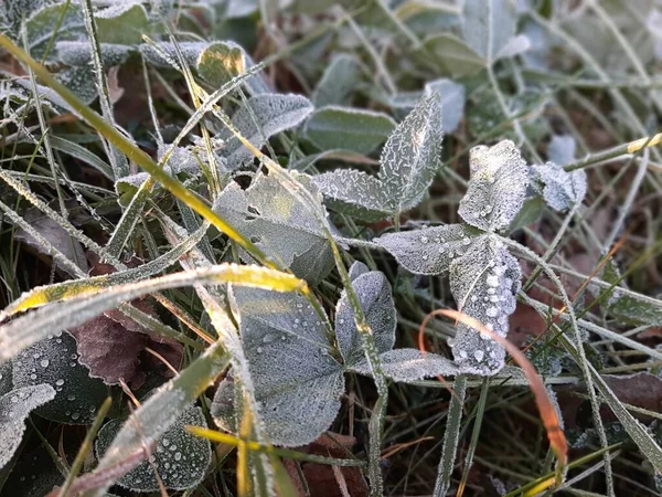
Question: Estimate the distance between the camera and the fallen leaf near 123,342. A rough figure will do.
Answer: 229 millimeters

